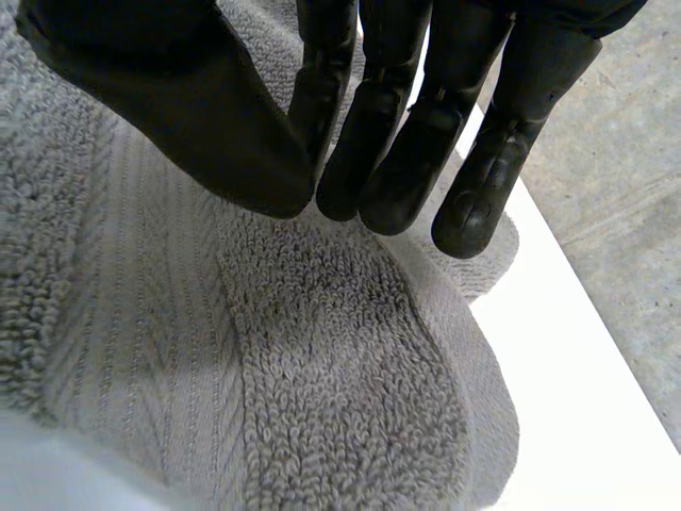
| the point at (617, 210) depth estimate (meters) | 0.488 |
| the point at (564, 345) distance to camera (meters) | 0.388 |
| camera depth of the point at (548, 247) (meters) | 0.496 |
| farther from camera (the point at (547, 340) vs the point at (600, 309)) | point at (600, 309) |
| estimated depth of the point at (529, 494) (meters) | 0.260 |
